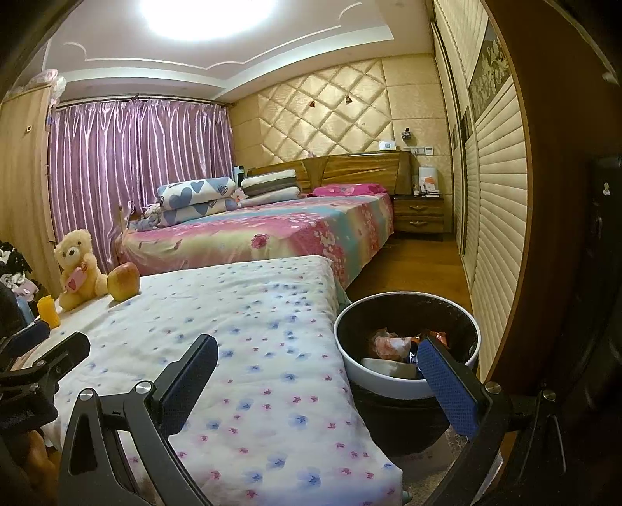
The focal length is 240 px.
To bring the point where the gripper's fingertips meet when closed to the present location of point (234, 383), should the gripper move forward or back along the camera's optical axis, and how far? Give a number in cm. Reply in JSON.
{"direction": "forward", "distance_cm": 7.5}

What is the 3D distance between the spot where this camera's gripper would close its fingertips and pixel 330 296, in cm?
25.7

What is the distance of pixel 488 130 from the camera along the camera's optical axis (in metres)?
0.642

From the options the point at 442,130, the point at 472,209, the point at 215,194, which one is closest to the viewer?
the point at 472,209

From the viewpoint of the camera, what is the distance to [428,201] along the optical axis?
209.6 cm

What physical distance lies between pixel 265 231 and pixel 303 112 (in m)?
2.565

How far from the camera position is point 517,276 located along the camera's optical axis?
0.488m

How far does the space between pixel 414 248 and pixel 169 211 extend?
6.939 ft

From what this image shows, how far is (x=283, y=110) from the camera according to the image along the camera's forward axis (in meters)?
2.717

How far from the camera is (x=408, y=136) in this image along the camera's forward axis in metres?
2.190

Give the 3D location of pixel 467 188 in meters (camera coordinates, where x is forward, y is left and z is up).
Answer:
(1.536, -1.186, 0.618)

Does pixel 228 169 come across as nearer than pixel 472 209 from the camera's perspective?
No

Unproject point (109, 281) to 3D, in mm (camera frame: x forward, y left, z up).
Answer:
(387, 460, -32)

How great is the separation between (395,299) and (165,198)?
1.869 meters

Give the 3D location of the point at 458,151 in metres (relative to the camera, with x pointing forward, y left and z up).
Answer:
(1.599, -1.199, 0.979)

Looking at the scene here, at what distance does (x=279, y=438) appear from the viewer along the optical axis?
14.7 cm

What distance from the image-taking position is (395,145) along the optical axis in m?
2.289

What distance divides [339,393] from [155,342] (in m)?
0.259

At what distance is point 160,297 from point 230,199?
1.716 m

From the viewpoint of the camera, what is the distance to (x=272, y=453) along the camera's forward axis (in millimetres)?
133

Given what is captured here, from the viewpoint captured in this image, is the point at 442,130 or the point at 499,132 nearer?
the point at 499,132

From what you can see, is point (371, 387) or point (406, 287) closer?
point (371, 387)

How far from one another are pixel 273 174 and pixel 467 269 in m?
1.782

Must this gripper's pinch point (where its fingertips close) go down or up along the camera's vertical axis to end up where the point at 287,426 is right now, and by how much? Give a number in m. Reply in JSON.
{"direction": "down", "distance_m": 0.088}

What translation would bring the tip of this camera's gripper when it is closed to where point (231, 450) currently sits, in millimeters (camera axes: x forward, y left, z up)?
(5, 65, -101)

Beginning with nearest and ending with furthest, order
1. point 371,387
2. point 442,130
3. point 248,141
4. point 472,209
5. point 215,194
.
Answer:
point 371,387 → point 472,209 → point 215,194 → point 442,130 → point 248,141

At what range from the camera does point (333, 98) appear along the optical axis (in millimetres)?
2396
